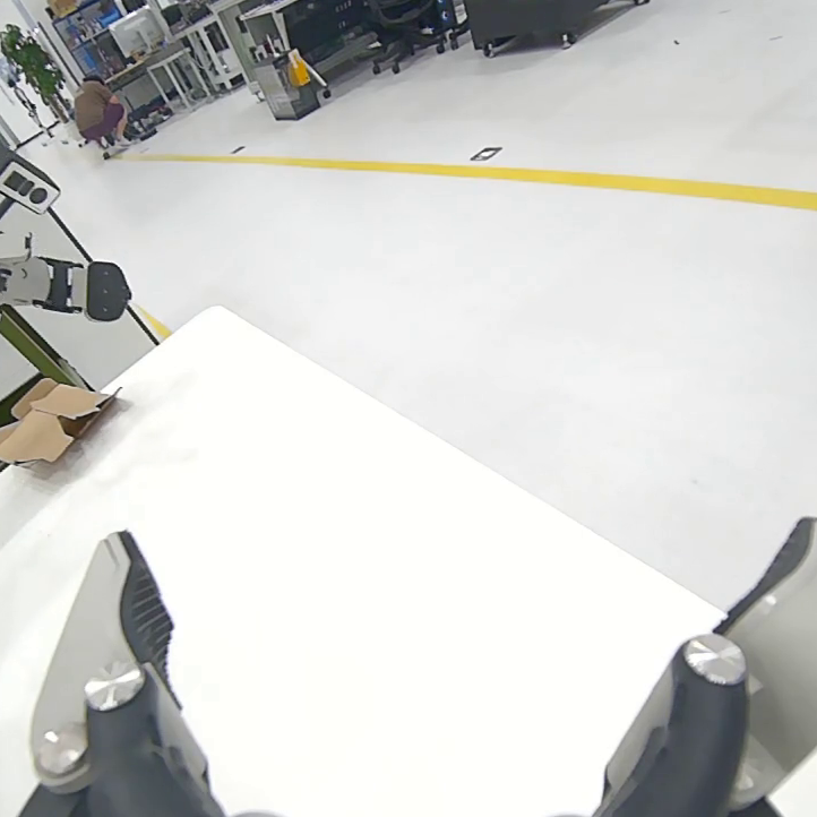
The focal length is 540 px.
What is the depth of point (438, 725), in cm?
32.1
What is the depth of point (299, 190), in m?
2.699
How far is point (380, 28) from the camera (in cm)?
313.5
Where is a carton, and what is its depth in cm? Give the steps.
Pixel: (54, 414)
Edge pixels: (4, 462), (78, 388)
Size in the image = √((78 − 4)² + (462 − 388)²) = 105 px
Physical size ≈ 12.5 cm
Distance from the camera = focal length × physical size / size in the image = 540 × 12.5 / 105 = 64.3 cm
